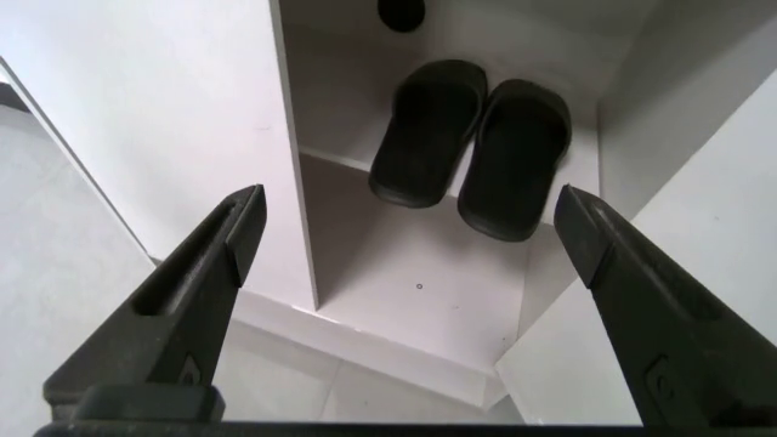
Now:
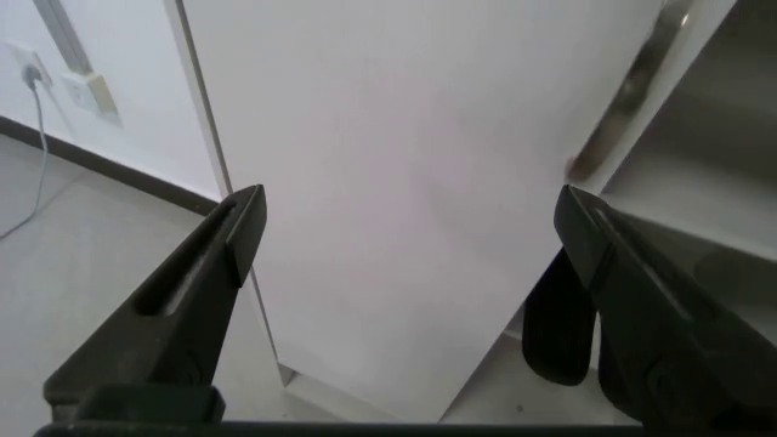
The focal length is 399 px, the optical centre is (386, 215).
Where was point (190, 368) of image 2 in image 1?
on the gripper
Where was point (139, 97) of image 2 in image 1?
out of view
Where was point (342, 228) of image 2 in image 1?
out of view
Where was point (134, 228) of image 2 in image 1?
[26, 152]
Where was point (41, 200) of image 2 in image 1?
out of view
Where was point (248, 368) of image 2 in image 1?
[141, 281]
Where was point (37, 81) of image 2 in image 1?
out of view
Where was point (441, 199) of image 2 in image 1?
out of view
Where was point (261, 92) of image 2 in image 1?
out of view
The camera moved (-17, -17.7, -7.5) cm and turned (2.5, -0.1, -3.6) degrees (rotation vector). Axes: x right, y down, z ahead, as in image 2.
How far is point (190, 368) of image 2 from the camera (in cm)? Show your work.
In image 1: it moves with the camera, so can't triangulate
Depth ≈ 8.0 cm
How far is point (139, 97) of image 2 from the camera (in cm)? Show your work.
In image 1: out of view, so can't triangulate
Depth ≈ 78.8 cm
